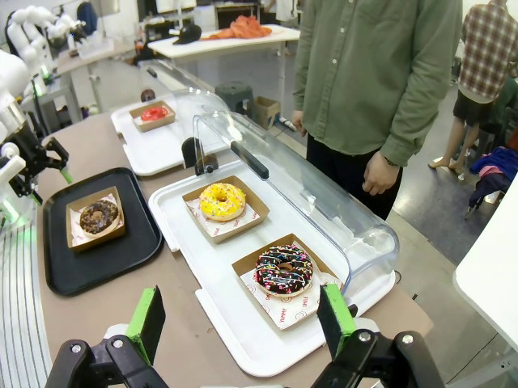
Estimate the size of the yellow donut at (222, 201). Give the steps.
Real span ~ 8.9 cm
Opposite edges: (200, 202), (244, 202)
Span in the image = 244 - 200 = 44 px
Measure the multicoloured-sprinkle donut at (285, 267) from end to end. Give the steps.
Real span ~ 9.1 cm
Opposite edges: (256, 270), (312, 270)
Span in the image = 312 - 256 = 56 px
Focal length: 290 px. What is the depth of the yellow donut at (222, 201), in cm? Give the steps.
Depth = focal length * real span / span in the image = 290 * 8.9 / 44 = 58.7 cm
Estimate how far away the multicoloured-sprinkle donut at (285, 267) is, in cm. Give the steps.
Depth = focal length * real span / span in the image = 290 * 9.1 / 56 = 47.1 cm
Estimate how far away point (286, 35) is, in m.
1.775
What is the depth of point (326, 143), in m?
0.737
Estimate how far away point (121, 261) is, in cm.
51.3
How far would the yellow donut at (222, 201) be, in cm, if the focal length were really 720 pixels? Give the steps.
Depth = focal length * real span / span in the image = 720 * 8.9 / 44 = 145.6 cm
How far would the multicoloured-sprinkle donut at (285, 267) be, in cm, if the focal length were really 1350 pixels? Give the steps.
Depth = focal length * real span / span in the image = 1350 * 9.1 / 56 = 219.4 cm
